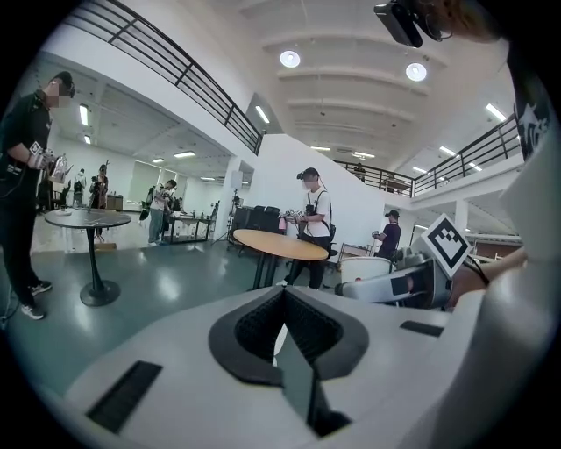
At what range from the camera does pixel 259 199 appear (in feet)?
12.77

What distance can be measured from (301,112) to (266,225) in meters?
5.54

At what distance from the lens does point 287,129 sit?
5.33 meters

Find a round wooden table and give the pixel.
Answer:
(280, 245)

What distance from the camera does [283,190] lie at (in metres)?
3.66

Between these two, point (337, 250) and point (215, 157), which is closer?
point (337, 250)

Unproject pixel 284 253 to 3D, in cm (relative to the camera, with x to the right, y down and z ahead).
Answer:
(1.9, 21.3, 91.7)

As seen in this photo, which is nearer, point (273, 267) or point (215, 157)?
point (273, 267)

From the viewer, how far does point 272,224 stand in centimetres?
287.0

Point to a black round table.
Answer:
(88, 220)

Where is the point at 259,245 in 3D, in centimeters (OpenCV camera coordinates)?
(-17.0, 16.7, 96.9)

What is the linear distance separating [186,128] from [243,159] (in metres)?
1.68

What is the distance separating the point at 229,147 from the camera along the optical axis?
113.14 inches

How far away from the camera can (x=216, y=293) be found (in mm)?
1293

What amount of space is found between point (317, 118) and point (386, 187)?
4.23 metres

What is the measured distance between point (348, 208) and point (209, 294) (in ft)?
10.97

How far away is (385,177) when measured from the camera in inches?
173.96

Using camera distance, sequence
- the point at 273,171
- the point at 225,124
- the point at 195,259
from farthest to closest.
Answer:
the point at 273,171, the point at 225,124, the point at 195,259

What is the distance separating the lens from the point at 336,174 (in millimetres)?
3262
